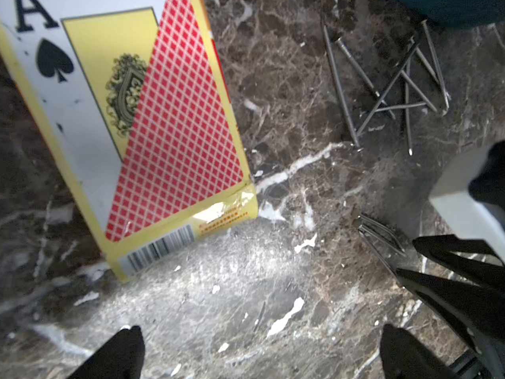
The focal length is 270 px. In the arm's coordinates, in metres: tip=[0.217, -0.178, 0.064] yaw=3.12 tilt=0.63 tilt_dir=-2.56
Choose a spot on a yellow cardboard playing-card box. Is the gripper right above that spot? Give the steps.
Yellow cardboard playing-card box: at (135, 101)
Where the gripper would land: (211, 280)
Gap right in the image ≈ -0.034 m
Gap up in the image ≈ 0.078 m
Image right, in the arm's axes = (cos(yaw), sin(yaw)) = (cos(3.12), sin(3.12)) = (-1.000, 0.022)
Image up, in the arm's axes = (-sin(yaw), cos(yaw)) = (-0.022, -1.000)
Move = gap right × image right + gap up × image up = -0.034 × (-1.000, 0.022) + 0.078 × (-0.022, -1.000) = (0.032, -0.079) m
Target = tip + move = (0.217, -0.178) + (0.032, -0.079) = (0.249, -0.257) m
Length of the move = √(0.032² + (-0.079)²) = 0.085 m
Lined up (within 0.02 m)? 0.085 ≥ 0.02, so no
